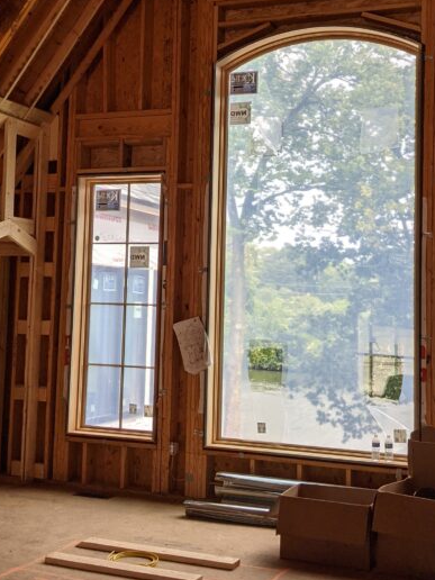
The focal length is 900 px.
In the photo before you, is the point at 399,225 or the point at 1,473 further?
the point at 1,473

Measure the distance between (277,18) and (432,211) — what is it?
2.15 m

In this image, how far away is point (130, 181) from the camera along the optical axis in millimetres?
8133

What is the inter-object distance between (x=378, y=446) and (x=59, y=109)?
162 inches

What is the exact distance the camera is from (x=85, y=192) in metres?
8.28

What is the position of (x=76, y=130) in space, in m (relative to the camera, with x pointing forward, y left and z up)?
(8.25, 1.30, 1.47)

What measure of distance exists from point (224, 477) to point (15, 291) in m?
2.65

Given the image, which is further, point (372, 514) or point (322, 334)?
point (322, 334)

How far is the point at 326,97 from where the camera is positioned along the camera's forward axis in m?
7.51

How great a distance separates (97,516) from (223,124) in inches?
134

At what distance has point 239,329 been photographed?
7807mm

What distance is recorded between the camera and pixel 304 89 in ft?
25.0

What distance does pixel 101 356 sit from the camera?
27.0 feet

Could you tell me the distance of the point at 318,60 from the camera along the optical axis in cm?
757

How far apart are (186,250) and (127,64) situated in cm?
181

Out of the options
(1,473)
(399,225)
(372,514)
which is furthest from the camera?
(1,473)

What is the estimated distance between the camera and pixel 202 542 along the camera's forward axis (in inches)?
253

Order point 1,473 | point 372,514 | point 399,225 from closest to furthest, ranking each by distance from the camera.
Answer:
point 372,514 → point 399,225 → point 1,473

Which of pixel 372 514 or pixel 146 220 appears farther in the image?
pixel 146 220

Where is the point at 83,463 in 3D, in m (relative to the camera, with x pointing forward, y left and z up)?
(8.17, 1.19, -1.53)

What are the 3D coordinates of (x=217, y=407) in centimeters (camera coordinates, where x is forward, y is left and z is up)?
(774, 0, -98)

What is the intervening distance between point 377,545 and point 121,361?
3082 millimetres

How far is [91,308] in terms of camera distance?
8246mm
